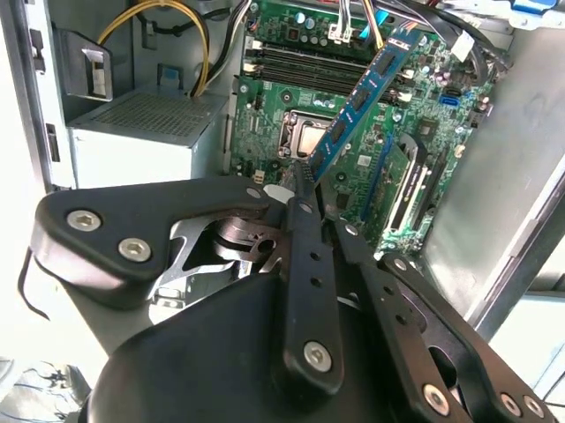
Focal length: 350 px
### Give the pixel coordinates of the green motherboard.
(x=441, y=115)

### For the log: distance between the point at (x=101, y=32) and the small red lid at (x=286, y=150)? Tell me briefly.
I don't see a small red lid.

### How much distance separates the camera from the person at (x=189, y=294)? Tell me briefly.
No person in view, so I can't say.

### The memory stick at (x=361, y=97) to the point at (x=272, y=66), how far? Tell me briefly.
approx 7.7 inches

